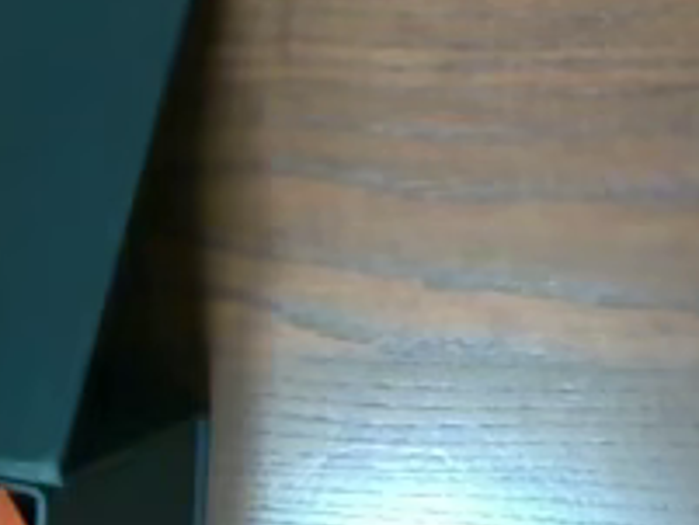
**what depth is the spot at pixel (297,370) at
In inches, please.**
Estimated at 13.4 inches.

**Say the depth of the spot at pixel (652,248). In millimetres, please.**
About 302 millimetres from the camera.

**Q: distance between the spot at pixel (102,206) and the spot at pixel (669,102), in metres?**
About 0.150 metres apart.

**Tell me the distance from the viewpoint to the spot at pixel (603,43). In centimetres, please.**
Depth: 30.1 centimetres.

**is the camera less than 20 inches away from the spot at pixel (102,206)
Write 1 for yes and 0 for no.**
1

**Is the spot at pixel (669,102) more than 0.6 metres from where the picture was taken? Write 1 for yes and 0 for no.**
0

